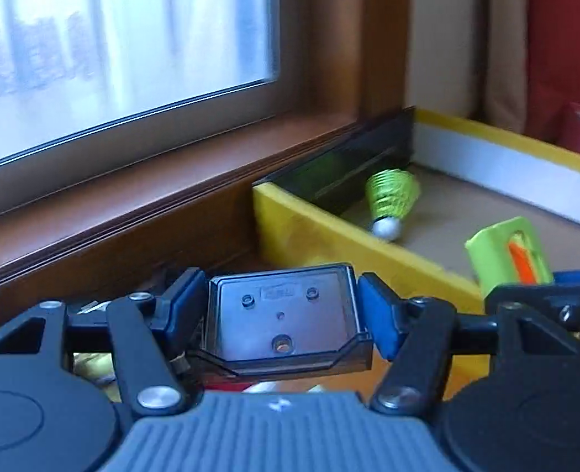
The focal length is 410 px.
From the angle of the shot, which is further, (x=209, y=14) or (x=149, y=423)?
(x=209, y=14)

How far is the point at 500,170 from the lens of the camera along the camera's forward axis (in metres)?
0.522

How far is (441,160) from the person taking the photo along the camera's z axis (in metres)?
0.580

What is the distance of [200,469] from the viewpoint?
0.049 meters

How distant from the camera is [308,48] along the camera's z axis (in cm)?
51.3

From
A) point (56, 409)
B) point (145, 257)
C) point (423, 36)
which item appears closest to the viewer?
point (56, 409)

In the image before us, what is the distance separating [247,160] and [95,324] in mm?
349

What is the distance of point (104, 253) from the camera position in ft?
1.073

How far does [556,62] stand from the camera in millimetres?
617

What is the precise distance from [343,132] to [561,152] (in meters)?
0.297

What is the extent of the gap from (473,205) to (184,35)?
0.426 meters

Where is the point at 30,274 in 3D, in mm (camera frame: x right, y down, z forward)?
(-207, 37, 284)

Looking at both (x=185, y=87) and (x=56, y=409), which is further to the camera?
(x=185, y=87)

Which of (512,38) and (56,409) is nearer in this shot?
(56,409)

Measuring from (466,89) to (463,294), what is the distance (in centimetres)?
64.7

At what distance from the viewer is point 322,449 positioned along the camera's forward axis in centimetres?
5.3

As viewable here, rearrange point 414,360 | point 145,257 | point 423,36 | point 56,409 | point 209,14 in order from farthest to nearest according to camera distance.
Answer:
point 423,36 > point 209,14 > point 145,257 > point 414,360 > point 56,409

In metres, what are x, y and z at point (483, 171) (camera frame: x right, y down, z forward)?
(0.278, -0.085, 0.540)

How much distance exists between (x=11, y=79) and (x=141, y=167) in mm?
169

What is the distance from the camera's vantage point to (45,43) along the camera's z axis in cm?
32.3

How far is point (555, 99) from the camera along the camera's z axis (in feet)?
2.142

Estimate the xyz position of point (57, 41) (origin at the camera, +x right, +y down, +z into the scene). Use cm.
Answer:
(-23.4, -18.7, 33.0)

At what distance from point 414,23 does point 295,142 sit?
1.035 feet
